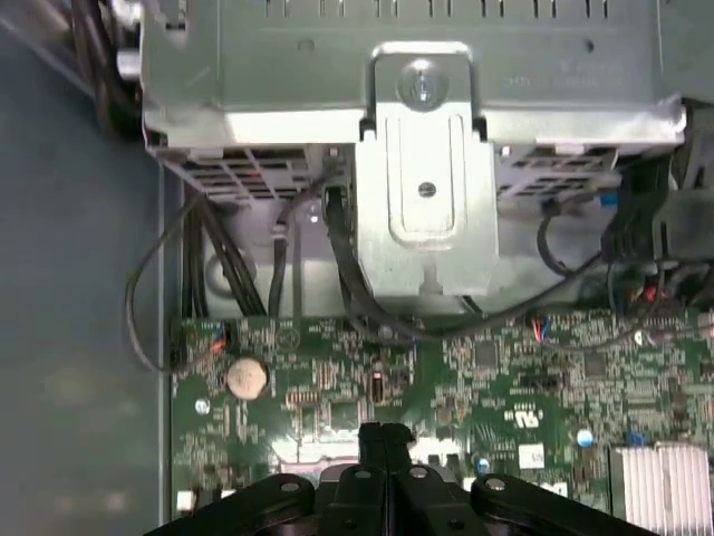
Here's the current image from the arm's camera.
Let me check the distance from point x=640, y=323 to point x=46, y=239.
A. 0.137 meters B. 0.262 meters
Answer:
B
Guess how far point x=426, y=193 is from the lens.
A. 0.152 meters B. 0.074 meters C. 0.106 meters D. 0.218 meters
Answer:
A
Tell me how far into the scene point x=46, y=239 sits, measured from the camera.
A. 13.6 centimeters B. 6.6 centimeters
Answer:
A
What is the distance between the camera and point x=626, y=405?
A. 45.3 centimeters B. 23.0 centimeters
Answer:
B
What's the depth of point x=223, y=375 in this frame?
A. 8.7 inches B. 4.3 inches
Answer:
A
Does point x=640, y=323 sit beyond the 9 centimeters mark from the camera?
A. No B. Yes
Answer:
B
